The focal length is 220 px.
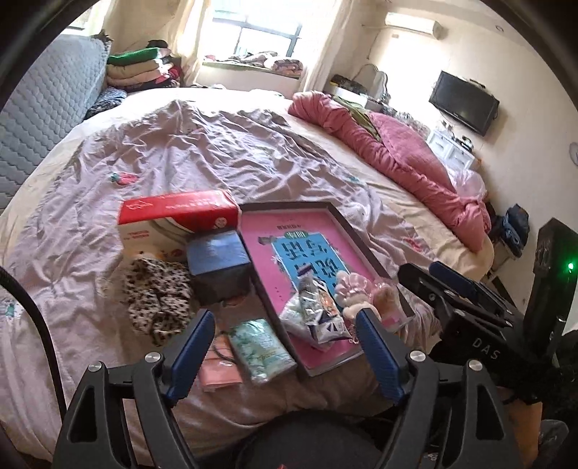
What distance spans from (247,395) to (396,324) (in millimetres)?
256

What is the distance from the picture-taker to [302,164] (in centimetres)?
64.8

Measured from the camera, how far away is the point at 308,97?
1019 mm

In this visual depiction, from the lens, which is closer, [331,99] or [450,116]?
[331,99]

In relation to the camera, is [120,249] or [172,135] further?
[172,135]

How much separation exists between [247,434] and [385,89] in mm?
3457

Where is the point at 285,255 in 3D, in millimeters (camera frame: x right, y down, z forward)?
(-1, 5, 371)

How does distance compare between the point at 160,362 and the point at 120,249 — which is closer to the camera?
the point at 160,362

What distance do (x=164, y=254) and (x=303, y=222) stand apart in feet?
0.89

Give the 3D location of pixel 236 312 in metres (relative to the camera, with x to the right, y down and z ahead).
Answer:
(-0.069, 0.083, 0.290)

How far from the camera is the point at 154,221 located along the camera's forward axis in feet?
0.81

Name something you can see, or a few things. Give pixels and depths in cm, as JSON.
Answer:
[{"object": "pale green tissue pack", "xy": [262, 348], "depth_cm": 22.9}, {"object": "dark blue box", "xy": [217, 267], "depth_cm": 25.2}]

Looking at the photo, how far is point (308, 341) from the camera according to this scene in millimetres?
262

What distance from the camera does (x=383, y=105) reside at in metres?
2.23

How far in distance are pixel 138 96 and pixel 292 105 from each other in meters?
1.02

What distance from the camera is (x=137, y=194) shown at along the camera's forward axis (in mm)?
379

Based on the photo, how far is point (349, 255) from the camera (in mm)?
418

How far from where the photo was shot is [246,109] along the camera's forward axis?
0.83 metres
